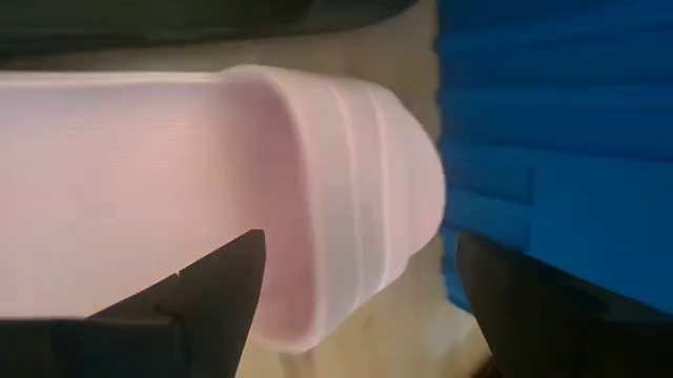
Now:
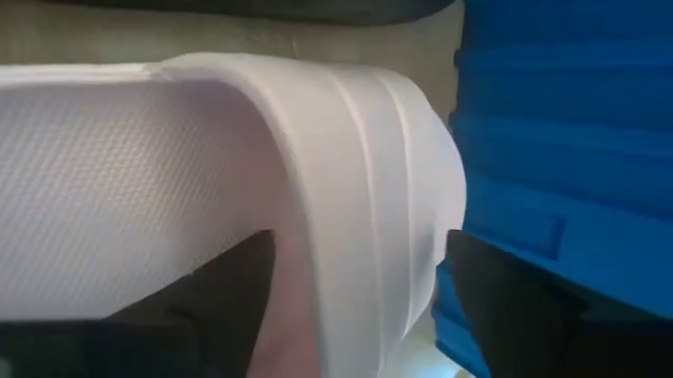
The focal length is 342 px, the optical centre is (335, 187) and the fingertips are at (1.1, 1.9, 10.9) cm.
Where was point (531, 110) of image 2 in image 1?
[497, 79]
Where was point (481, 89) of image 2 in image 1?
[457, 67]
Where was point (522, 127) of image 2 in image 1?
[492, 94]
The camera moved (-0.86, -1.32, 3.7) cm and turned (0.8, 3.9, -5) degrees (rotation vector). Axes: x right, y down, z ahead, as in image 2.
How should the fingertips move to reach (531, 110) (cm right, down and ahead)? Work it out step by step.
In image 1: (497, 79)
Lens distortion: small
Without the rotation = (497, 79) rotated by (-0.8, -3.9, 5) degrees = (477, 100)
Parallax in x = 477 − 531 = -54 px
Pixels from centre = 477 − 335 = 142 px
Depth = (focal length × move right − pixels from centre × move ahead) ÷ parallax = (342 × (-0.86) − 142 × 3.7) ÷ (-54) = (-294.12 − 525.4) ÷ (-54) = -819.52 ÷ (-54) = 15.2 cm
Right of the camera = (x − centre x) × depth ÷ focal length = (531 − 335) × 15.2 ÷ 342 = 8.7 cm
Down from the camera = (y − centre y) × depth ÷ focal length = (110 − 187) × 15.2 ÷ 342 = -3.4 cm
Offset = (right, down, depth) − fingertips = (8.7, -3.4, 15.2) − (1.1, 1.9, 10.9) = (7.6, -5.3, 4.3) cm
Would the fingertips close on that exact spot? no
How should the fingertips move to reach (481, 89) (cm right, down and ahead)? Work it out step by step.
In image 1: (457, 67)
Lens distortion: small
Without the rotation = (457, 67) rotated by (-0.8, -3.9, 5) degrees = (440, 85)
Parallax in x = 440 − 481 = -41 px
Pixels from centre = 440 − 335 = 105 px
Depth = (focal length × move right − pixels from centre × move ahead) ÷ parallax = (342 × (-0.86) − 105 × 3.7) ÷ (-41) = (-294.12 − 388.5) ÷ (-41) = -682.62 ÷ (-41) = 16.6 cm
Right of the camera = (x − centre x) × depth ÷ focal length = (481 − 335) × 16.6 ÷ 342 = 7.1 cm
Down from the camera = (y − centre y) × depth ÷ focal length = (89 − 187) × 16.6 ÷ 342 = -4.8 cm
Offset = (right, down, depth) − fingertips = (7.1, -4.8, 16.6) − (1.1, 1.9, 10.9) = (6.0, -6.7, 5.7) cm
Would the fingertips close on that exact spot? no
